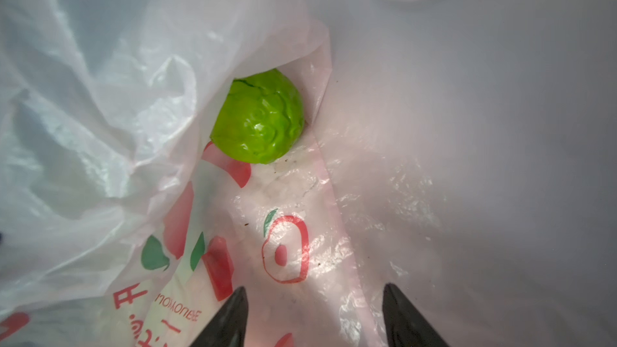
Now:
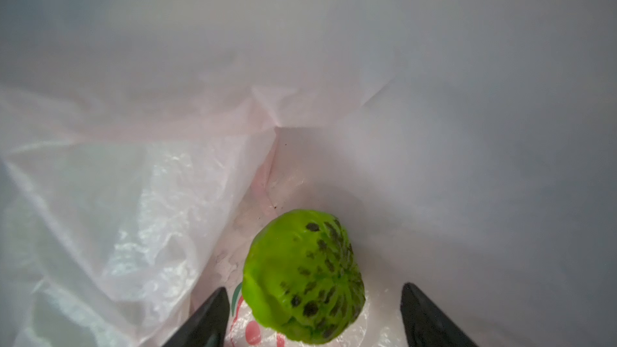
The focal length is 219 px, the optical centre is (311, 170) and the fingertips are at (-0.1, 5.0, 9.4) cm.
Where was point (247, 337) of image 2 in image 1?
[277, 260]
